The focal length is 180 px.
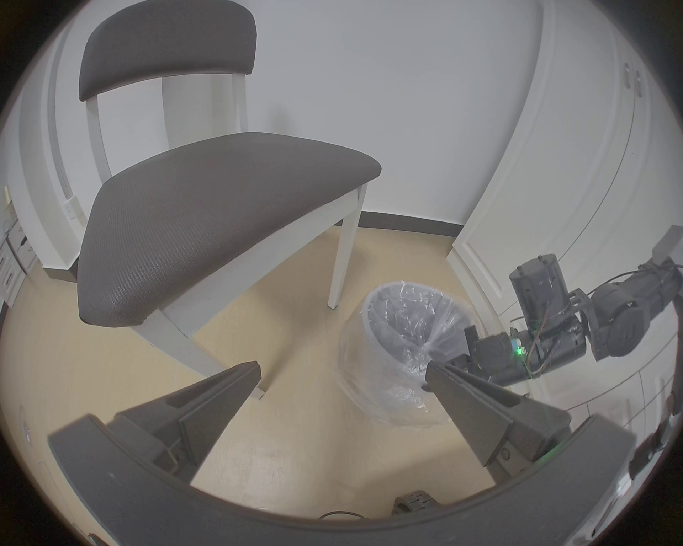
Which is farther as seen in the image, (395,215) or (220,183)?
(395,215)

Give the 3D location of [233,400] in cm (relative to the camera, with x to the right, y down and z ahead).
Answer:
(-4.7, 5.5, 6.3)

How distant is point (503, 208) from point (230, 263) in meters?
0.812

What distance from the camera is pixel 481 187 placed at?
2.562 ft

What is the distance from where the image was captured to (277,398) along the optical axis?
14.93 inches

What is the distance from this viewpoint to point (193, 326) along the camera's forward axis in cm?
13.0

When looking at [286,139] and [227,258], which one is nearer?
[227,258]

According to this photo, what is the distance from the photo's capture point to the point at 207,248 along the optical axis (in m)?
0.093

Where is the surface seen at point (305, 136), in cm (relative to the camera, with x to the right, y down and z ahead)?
(-13.4, -50.6, 57.8)

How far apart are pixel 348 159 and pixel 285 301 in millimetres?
456

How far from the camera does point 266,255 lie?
173 millimetres

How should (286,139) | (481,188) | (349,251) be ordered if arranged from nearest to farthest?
(286,139) → (349,251) → (481,188)

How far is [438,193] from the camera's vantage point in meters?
0.811

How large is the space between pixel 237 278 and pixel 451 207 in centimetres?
106.3

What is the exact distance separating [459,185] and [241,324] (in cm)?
110.8

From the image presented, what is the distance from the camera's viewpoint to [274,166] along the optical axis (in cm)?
17.4

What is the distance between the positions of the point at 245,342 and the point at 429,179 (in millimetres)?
971

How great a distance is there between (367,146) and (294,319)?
68.4 cm

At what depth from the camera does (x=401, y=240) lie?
0.902 m

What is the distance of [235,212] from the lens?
0.110m

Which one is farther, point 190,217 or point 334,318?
point 334,318

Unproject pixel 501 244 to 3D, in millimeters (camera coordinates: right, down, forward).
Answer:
(585, -108, 537)

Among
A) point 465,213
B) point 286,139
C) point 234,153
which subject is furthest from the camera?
point 465,213
